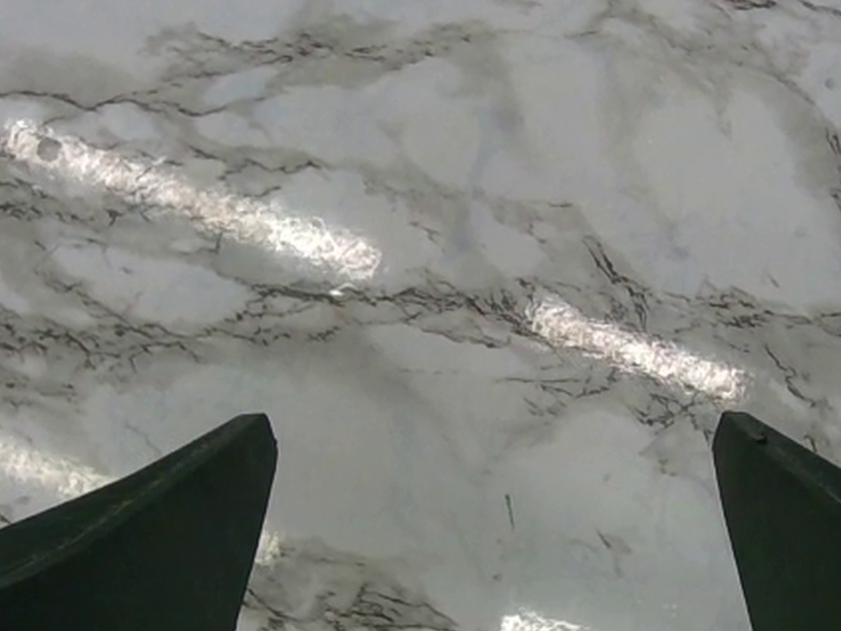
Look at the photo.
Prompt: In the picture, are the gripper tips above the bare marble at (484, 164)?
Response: No

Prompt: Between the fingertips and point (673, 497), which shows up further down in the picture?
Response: Point (673, 497)

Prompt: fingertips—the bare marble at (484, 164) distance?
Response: Roughly 17.0 centimeters

